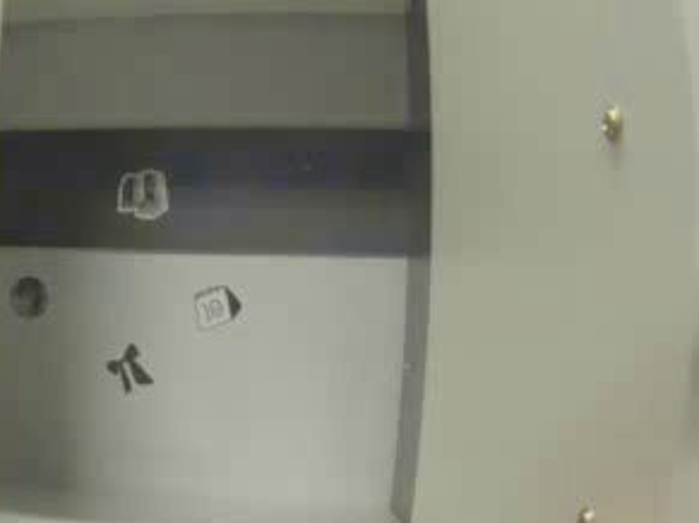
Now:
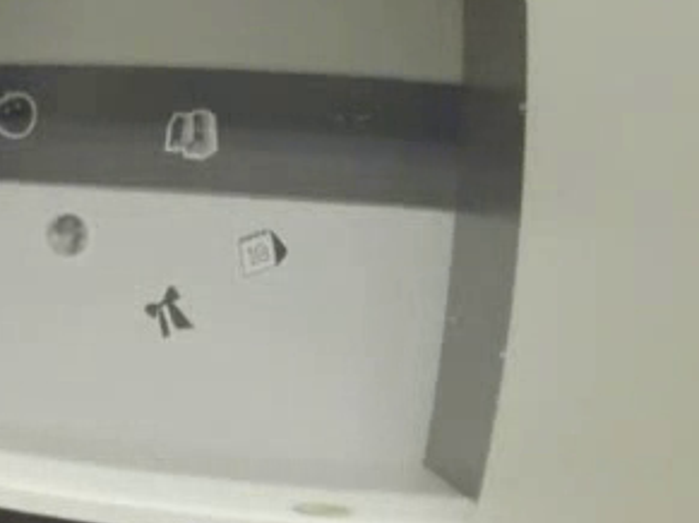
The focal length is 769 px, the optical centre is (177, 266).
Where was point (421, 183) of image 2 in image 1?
[372, 231]
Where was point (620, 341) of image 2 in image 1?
[500, 409]
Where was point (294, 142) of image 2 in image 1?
[240, 196]
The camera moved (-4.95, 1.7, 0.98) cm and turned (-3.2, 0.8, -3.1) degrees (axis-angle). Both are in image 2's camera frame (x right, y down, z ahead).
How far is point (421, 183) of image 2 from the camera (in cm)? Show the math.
Same point in image 1: (372, 231)
Lens distortion: too large to triangulate
Estimated depth ≈ 61.6 cm
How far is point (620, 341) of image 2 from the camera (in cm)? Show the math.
Same point in image 1: (500, 409)
Lens distortion: too large to triangulate
Estimated depth ≈ 23.0 cm
